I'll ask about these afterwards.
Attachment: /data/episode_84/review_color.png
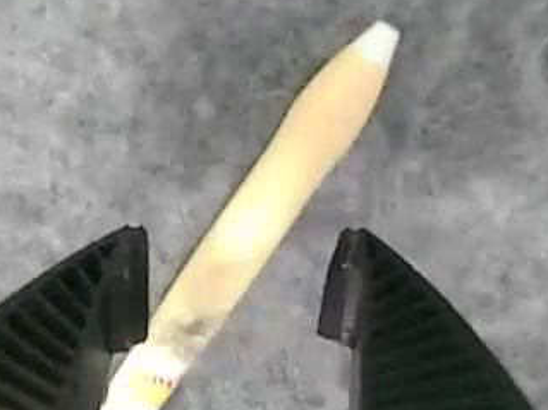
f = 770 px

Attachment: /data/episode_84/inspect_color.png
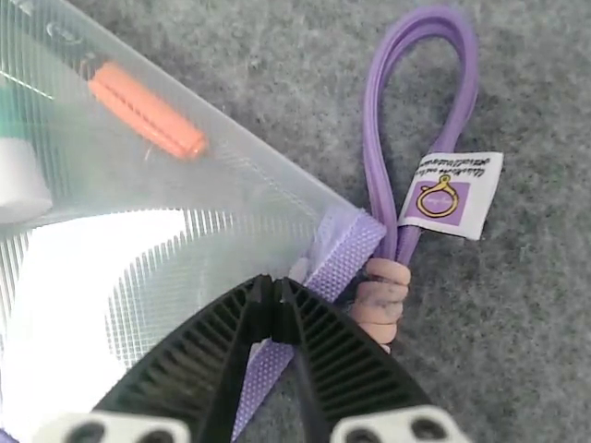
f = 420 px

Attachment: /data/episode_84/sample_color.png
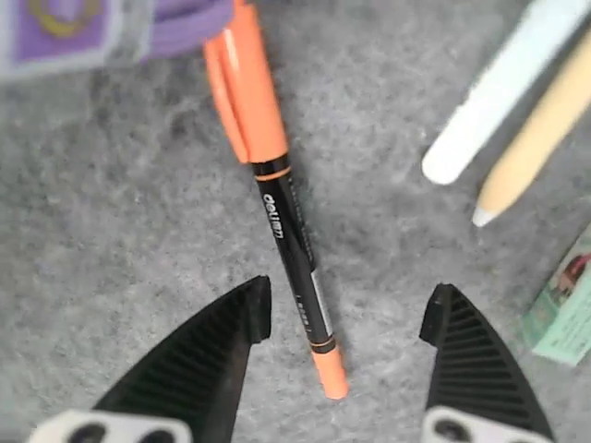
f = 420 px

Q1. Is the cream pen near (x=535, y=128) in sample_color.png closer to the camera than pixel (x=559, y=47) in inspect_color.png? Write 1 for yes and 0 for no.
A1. 1

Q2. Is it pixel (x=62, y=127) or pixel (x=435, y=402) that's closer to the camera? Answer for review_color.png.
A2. Pixel (x=435, y=402)

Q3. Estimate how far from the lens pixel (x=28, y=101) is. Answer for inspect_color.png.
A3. 15.6 cm

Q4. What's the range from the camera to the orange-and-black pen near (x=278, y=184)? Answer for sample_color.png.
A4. 12.1 cm

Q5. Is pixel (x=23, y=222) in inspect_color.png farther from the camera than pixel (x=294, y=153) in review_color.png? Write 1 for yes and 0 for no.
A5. 1

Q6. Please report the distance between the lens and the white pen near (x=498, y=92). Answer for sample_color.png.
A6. 11.7 cm

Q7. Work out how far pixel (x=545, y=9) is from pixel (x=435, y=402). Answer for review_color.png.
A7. 6.5 cm

